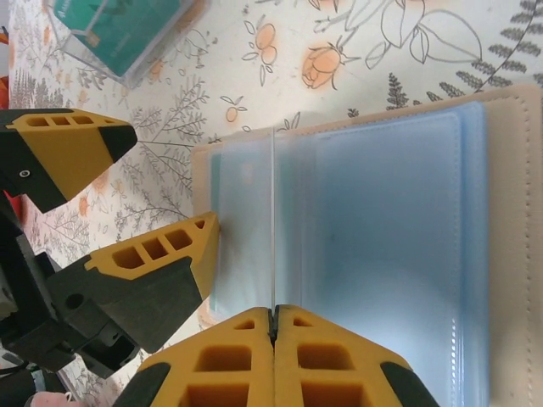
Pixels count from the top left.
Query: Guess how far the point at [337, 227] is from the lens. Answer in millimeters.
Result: Depth: 134 millimeters.
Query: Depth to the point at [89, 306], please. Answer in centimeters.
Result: I'd estimate 12 centimeters.
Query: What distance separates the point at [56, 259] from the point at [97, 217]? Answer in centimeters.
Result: They're about 14 centimeters apart.
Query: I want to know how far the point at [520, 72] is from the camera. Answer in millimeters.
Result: The camera is 97 millimeters from the point at [520, 72].
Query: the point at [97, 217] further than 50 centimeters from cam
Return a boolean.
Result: False
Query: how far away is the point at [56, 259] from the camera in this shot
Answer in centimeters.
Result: The camera is 40 centimeters from the point at [56, 259].
